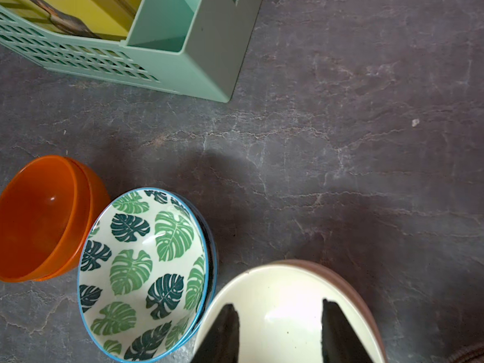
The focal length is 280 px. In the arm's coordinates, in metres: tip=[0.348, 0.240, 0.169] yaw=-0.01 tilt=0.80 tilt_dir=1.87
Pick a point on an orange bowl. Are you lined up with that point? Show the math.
Orange bowl: at (40, 212)
Where the gripper would land if it went straight down: (314, 290)
Error right in the image: about -0.299 m
Error up in the image: about 0.056 m
Image right, in the arm's axes = (cos(yaw), sin(yaw)) = (cos(-0.01), sin(-0.01)) = (1.000, -0.010)
Image up, in the arm's axes = (-sin(yaw), cos(yaw)) = (0.010, 1.000)
Move = error right * image right + error up * image up = -0.299 * (1.000, -0.010) + 0.056 * (0.010, 1.000) = (-0.298, 0.059) m
New position = tip + move = (0.348, 0.240) + (-0.298, 0.059) = (0.050, 0.299) m
Distance to move = sqrt((-0.298)^2 + 0.059^2) = 0.304 m
Lined up (within 0.02 m)? 0.304 >= 0.02, so no
